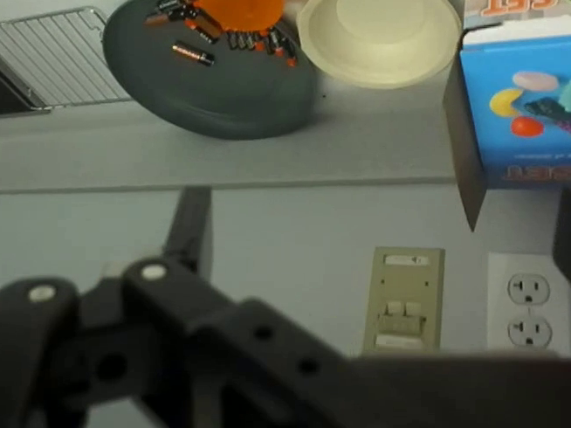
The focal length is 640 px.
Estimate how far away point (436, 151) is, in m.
0.706
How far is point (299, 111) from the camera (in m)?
0.771
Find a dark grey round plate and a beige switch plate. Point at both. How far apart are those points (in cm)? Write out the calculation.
Dark grey round plate: pixel (239, 100), depth ≈ 79.1 cm
Beige switch plate: pixel (406, 277), depth ≈ 63.3 cm
Gap across the image ≈ 24.8 cm
Depth gap = 79.1 − 63.3 = 15.8 cm
Distance = √(gap across the image² + depth gap²) = √(24.8² + 15.8²) = 29.4 cm
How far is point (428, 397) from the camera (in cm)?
8.6
